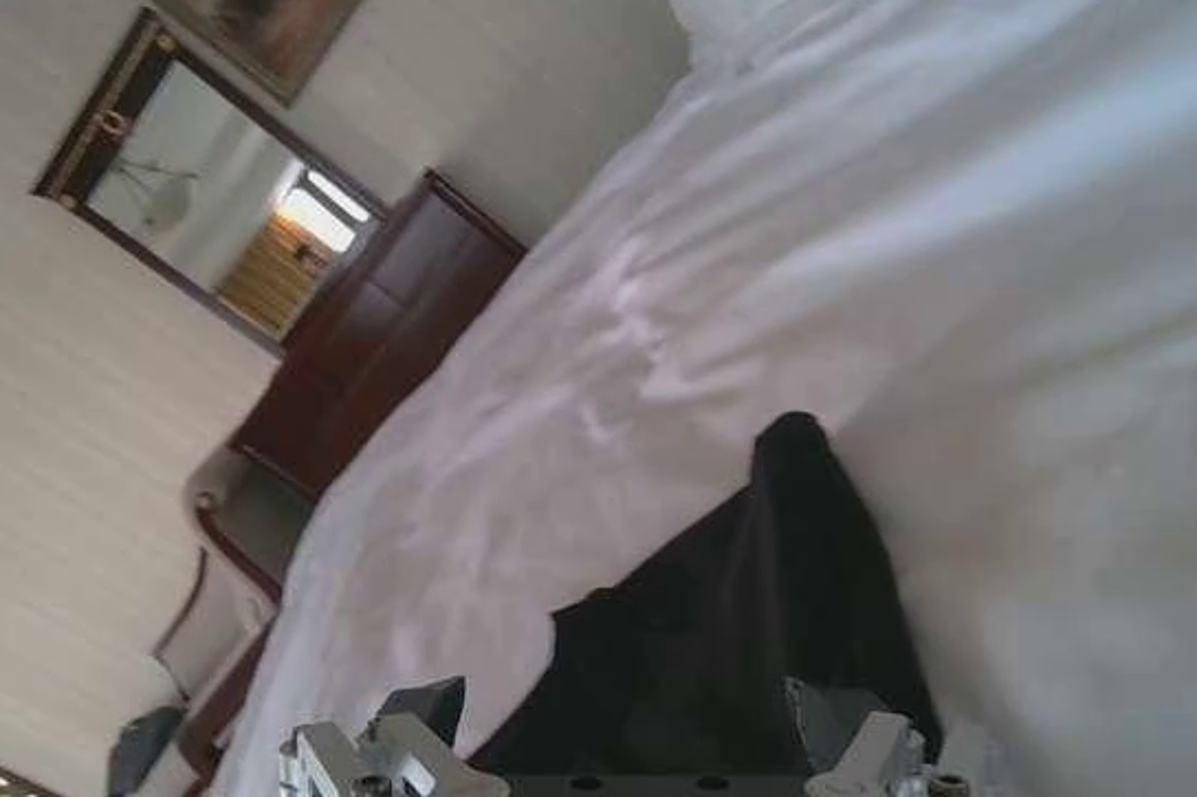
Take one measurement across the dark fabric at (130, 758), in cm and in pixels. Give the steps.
Actual size: about 37.3 cm
Opposite edges: (108, 791), (165, 708)
Size in pixels = sqrt((165 - 108)^2 + (791 - 708)^2) = 101 px
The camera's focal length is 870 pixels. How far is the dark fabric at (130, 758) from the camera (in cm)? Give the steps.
Distance from the camera = focal length * actual size / size in pixels = 870 * 37.3 / 101 = 321.3 cm
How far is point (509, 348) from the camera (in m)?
0.931
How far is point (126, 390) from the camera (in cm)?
326.8
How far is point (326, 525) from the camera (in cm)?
133.8
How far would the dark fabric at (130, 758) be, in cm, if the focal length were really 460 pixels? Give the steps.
Distance from the camera = focal length * actual size / size in pixels = 460 * 37.3 / 101 = 169.9 cm
